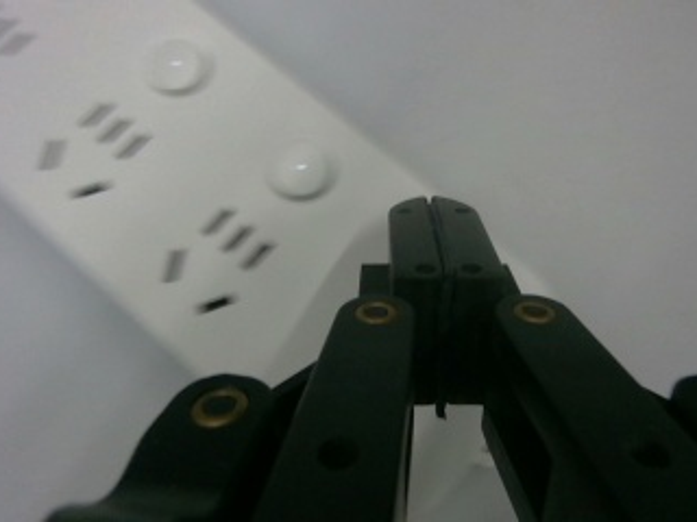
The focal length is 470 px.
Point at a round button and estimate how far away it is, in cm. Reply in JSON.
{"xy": [177, 70], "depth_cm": 11.7}
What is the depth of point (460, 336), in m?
0.082
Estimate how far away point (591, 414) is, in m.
0.054
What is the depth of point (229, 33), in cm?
12.1
